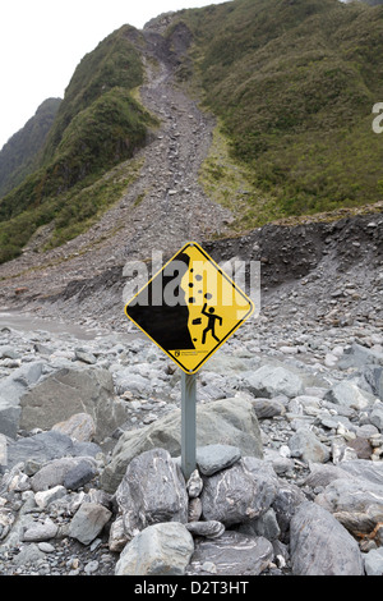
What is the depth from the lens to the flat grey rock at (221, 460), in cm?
267.4
